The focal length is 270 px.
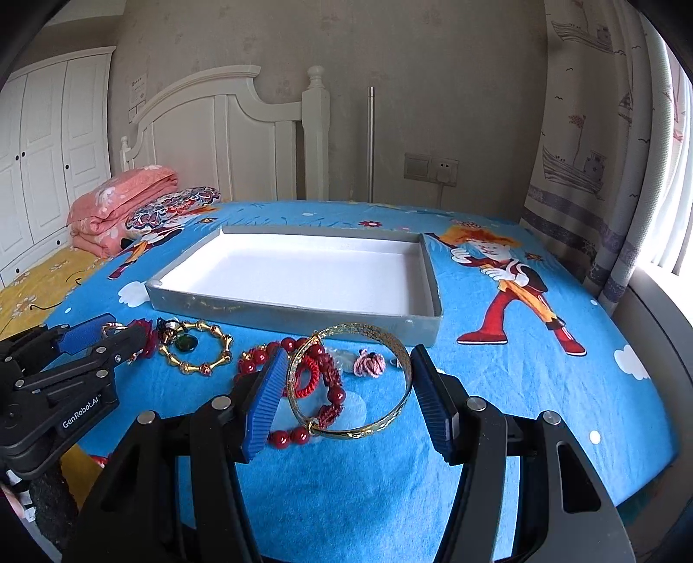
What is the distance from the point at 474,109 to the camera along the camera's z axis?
0.622m

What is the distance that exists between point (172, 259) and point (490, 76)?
948mm

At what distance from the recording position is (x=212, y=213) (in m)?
0.507

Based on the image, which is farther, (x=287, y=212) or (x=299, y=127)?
(x=299, y=127)

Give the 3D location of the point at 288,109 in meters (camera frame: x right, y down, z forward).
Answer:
(-0.207, -0.609, 0.761)

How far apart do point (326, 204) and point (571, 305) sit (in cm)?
48.9

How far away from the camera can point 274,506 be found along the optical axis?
0.102 m

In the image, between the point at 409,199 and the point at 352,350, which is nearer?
the point at 352,350

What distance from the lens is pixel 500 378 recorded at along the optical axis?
17.5 cm

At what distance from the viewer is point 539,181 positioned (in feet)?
1.534

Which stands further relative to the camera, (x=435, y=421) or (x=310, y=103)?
(x=310, y=103)

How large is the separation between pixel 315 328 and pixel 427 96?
81.2 cm

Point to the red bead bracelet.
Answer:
[299,390]

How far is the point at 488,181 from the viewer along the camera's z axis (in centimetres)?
72.2

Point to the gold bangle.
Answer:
(351,383)

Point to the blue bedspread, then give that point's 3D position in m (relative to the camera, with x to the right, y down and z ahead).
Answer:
(542, 390), at (0.153, 0.082, 0.159)

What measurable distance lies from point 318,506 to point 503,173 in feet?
2.967

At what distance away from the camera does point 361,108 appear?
73.8 cm

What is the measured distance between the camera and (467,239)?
0.406m

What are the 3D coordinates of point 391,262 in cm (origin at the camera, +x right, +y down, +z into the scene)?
(5.2, -3.0, 32.4)
